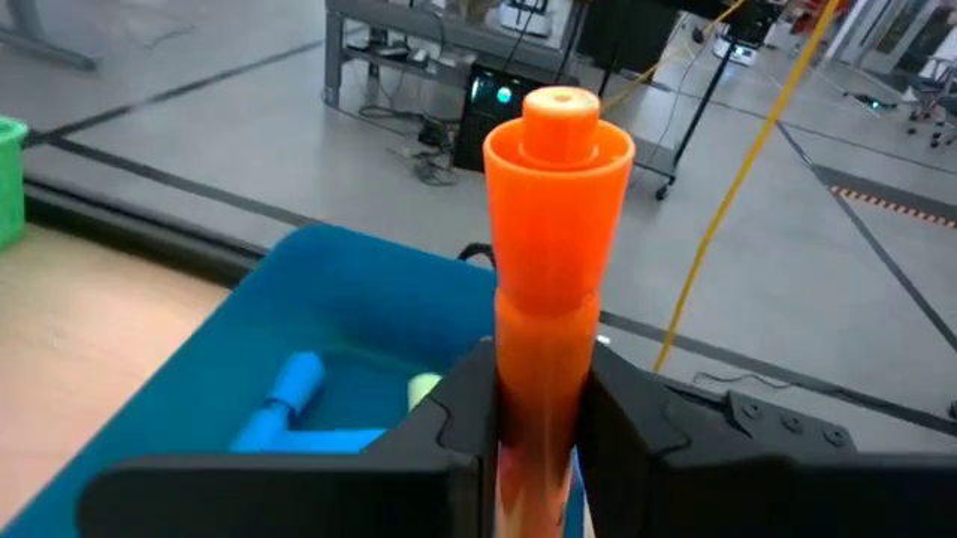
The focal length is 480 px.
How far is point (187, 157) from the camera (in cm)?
184.4
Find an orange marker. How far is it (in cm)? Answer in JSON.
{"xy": [559, 156], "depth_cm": 6.1}
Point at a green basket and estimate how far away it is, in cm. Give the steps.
Location: (11, 127)
Edge pixels: (14, 120), (14, 239)
Size in the image = 239 − 120 = 119 px
Actual size ≈ 5.9 cm
Depth = focal length × actual size ÷ size in the image = 480 × 5.9 ÷ 119 = 23.8 cm
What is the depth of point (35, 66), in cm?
213.7
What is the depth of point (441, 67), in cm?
246.2
